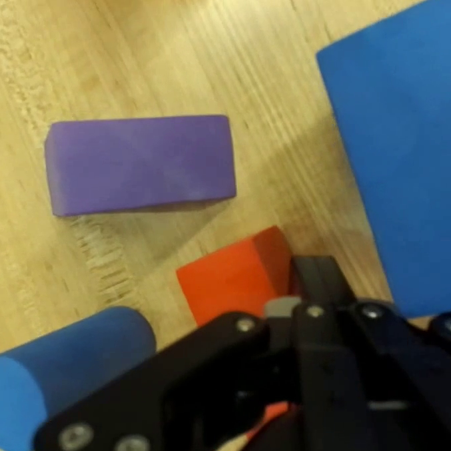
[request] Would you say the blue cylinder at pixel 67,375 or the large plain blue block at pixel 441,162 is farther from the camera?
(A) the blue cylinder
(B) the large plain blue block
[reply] A
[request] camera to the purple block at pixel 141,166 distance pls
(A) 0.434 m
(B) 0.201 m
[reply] B
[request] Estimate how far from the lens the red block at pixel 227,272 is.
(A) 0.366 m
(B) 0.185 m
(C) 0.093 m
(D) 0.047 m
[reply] B
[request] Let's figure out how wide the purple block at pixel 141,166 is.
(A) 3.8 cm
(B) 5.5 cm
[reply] A
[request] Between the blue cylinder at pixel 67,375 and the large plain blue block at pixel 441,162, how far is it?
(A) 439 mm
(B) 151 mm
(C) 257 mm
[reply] B
